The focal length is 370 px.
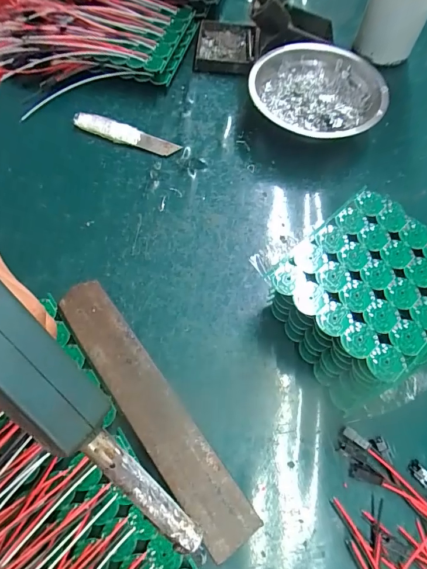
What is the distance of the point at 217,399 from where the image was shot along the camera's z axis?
26.2 cm

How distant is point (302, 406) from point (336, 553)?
0.087 m

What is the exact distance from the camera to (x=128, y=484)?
0.533ft

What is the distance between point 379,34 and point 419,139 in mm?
122

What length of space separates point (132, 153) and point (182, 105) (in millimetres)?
81

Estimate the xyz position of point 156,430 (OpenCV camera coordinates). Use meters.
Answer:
(-0.037, 0.094, 0.238)

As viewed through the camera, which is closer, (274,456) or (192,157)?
(274,456)

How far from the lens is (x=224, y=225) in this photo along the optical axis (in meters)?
0.324

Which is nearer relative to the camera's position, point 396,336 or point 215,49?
point 396,336

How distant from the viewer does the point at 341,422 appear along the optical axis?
0.825 ft

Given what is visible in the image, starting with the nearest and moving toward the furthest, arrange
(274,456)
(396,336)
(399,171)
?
1. (396,336)
2. (274,456)
3. (399,171)

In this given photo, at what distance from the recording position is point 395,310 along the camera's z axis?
224mm

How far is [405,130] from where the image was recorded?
373 mm

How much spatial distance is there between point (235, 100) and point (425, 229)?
0.241 metres

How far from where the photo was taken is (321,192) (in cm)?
34.3

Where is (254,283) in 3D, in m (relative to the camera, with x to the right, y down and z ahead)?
(0.033, -0.001, 0.302)

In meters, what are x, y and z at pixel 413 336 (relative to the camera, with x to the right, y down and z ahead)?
(0.117, 0.031, 0.216)

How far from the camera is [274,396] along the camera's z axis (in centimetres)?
26.4

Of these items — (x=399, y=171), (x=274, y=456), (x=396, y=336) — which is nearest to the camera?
(x=396, y=336)

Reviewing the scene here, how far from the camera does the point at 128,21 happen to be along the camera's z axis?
396mm

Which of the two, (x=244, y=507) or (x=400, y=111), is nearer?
(x=244, y=507)

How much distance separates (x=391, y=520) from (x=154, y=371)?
0.178 m

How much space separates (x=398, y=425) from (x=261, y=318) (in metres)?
0.119
